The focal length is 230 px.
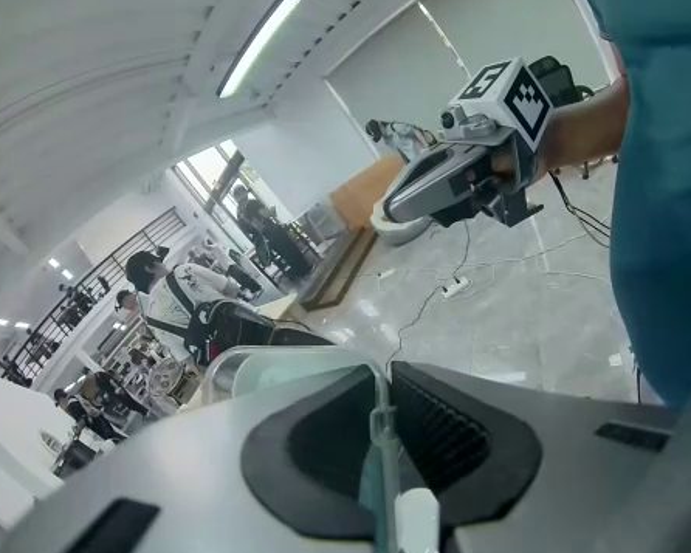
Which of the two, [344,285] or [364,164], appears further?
[364,164]

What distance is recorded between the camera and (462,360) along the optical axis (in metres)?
1.30

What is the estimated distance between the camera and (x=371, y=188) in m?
3.49

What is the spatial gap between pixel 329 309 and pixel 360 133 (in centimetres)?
261.5

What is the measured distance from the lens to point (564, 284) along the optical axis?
1075 mm

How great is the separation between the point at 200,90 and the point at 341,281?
9.217 ft

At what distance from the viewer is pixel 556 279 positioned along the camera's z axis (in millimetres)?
1133

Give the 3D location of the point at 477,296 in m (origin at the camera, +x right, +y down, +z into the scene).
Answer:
(0.960, 0.169, 1.545)

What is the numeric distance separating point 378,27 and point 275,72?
4.983 feet

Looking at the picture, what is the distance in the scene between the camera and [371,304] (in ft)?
8.03

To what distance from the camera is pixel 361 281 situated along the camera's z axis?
2993mm

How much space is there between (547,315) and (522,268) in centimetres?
45.8

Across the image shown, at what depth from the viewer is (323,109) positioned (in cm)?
305.3

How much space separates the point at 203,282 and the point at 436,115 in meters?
3.33

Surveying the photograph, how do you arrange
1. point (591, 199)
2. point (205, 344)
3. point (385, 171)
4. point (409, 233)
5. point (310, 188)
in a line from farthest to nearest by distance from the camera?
1. point (310, 188)
2. point (385, 171)
3. point (409, 233)
4. point (591, 199)
5. point (205, 344)

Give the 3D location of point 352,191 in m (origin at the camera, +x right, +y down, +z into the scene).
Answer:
(0.098, -1.426, 3.727)

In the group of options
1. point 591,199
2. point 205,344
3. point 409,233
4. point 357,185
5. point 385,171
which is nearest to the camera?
point 205,344

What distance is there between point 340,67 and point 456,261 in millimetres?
3156

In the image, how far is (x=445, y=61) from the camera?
79.79 inches

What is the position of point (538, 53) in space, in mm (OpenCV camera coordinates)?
(2263, -2639, 1432)

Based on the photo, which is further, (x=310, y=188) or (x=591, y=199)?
(x=310, y=188)

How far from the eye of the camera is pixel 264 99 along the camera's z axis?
9.941ft

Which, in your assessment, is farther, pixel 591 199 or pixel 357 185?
pixel 357 185
